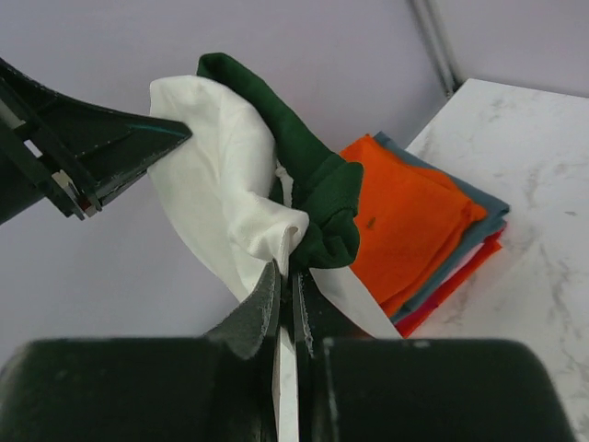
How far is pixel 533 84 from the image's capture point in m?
0.57

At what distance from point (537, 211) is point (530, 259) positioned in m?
0.07

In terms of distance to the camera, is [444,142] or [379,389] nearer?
[379,389]

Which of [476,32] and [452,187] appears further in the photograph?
[476,32]

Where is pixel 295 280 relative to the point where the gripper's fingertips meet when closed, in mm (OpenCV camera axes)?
(3, -1, -26)

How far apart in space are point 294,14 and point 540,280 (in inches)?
18.96

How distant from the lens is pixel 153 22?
17.21 inches

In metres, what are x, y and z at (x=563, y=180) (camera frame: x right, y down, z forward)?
(0.361, -0.055, 0.475)

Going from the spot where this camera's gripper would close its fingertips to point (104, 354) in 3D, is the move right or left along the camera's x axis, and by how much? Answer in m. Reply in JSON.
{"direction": "left", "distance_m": 0.016}

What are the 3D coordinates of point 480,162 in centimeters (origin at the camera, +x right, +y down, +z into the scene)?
(29.5, -9.3, 56.2)

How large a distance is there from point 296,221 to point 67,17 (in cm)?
43.0

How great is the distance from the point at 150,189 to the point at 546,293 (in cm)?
54.2

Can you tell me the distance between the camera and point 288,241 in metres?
0.13

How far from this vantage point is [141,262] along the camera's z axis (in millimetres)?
585

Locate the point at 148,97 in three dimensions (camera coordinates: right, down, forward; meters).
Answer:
(-0.191, -0.165, 0.475)

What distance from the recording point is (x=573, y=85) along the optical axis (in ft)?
1.70

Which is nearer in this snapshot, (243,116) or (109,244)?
(243,116)

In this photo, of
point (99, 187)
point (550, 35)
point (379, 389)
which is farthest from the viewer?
point (550, 35)

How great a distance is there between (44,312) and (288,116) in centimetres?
55.2

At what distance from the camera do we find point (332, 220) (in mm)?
144

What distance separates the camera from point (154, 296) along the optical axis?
24.65 inches

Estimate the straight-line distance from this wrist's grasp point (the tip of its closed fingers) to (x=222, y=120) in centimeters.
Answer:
9.7

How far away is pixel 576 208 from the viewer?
0.45 meters

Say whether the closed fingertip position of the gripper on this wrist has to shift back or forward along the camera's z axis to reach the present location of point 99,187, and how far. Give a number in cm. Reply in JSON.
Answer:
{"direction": "forward", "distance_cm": 8.2}

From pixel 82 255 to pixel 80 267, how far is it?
0.02 metres

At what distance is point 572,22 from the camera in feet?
1.46

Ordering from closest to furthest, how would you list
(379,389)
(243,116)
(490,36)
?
(379,389) → (243,116) → (490,36)
